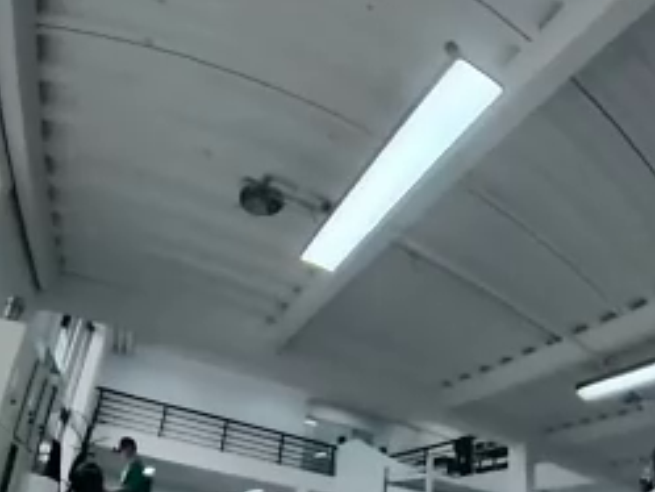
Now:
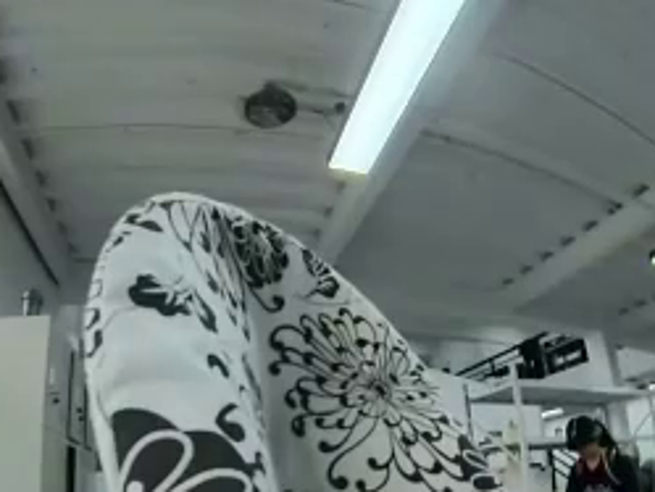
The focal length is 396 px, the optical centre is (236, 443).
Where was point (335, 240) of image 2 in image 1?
[297, 316]
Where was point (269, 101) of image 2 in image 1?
[262, 194]
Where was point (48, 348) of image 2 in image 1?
[18, 352]
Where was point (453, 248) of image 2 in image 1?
[402, 346]
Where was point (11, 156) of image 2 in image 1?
[31, 168]
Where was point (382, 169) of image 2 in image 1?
[348, 269]
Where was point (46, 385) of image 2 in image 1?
[7, 385]
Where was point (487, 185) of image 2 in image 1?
[441, 300]
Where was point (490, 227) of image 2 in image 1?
[437, 335]
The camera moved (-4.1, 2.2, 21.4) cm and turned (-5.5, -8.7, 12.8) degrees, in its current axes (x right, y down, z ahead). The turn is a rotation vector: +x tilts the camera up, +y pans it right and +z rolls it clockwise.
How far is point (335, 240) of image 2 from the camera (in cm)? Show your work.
Match in image 1: (297, 316)
Lens distortion: too large to triangulate
Depth ≈ 234.9 cm
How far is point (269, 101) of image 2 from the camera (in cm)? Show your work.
Match in image 1: (262, 194)
Lens distortion: too large to triangulate
Depth ≈ 114.3 cm
